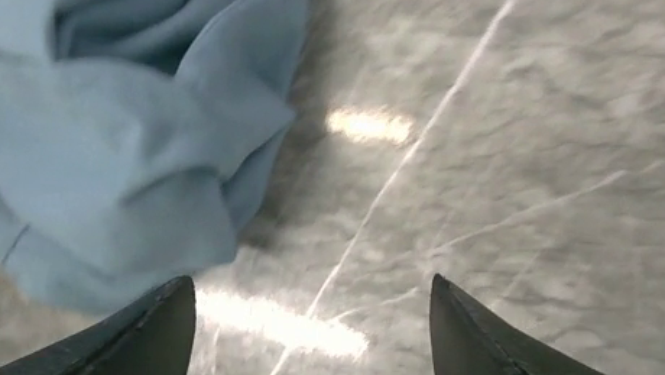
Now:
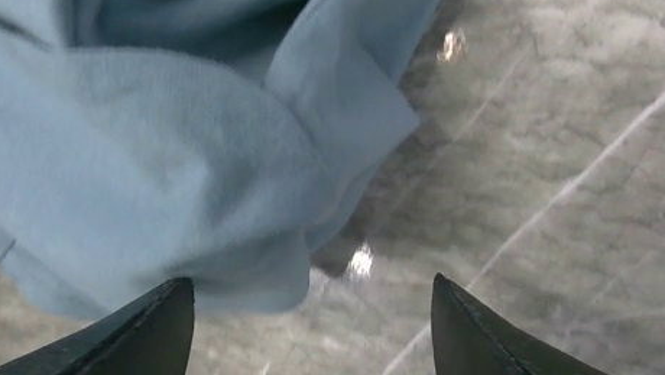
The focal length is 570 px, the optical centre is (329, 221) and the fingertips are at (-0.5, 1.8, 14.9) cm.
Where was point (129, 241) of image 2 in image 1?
[96, 189]
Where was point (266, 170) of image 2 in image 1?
[178, 127]
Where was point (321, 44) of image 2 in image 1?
[209, 54]
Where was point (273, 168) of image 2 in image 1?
[182, 126]
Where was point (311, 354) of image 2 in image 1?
[249, 313]
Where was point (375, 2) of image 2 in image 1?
[253, 37]
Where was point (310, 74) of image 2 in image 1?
[202, 71]
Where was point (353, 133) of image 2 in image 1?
[241, 115]
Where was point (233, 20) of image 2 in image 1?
[156, 53]
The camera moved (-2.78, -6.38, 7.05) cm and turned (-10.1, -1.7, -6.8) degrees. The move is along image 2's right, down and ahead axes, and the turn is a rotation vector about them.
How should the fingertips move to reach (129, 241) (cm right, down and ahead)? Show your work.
In image 1: (96, 189)
Lens distortion: small
Corrected for the turn = (96, 189) rotated by (10.1, 1.7, 6.8) degrees = (120, 60)
Shift in y = 60 - 241 = -181 px
Pixels from centre = 60 - 221 = -161 px
Depth = (focal length · move down - pixels from centre · move ahead) / shift = (570 · (-6.38) - (-161) · 7.05) / (-181) = (-3636.6 - (-1135.05)) / (-181) = -2501.55 / (-181) = 13.8 cm
Right of the camera = (x - centre x) · depth / focal length = (129 - 329) · 13.8 / 570 = -4.8 cm
Down from the camera = (y - centre y) · depth / focal length = (241 - 221) · 13.8 / 570 = 0.5 cm
From the fingertips = (right, down, depth) - fingertips = (-4.8, 0.5, 13.8) - (-0.5, 1.8, 14.9) = (-4.3, -1.3, -1.1) cm
Between the fingers? maybe
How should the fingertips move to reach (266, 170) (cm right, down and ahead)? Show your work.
In image 1: (178, 127)
Lens distortion: small
Corrected for the turn = (178, 127) rotated by (10.1, 1.7, 6.8) degrees = (208, 4)
Shift in y = 4 - 170 = -166 px
Pixels from centre = 4 - 221 = -217 px
Depth = (focal length · move down - pixels from centre · move ahead) / shift = (570 · (-6.38) - (-217) · 7.05) / (-166) = (-3636.6 - (-1529.85)) / (-166) = -2106.75 / (-166) = 12.7 cm
Right of the camera = (x - centre x) · depth / focal length = (266 - 329) · 12.7 / 570 = -1.4 cm
Down from the camera = (y - centre y) · depth / focal length = (170 - 221) · 12.7 / 570 = -1.1 cm
From the fingertips = (right, down, depth) - fingertips = (-1.4, -1.1, 12.7) - (-0.5, 1.8, 14.9) = (-0.9, -2.9, -2.2) cm
Between the fingers? no
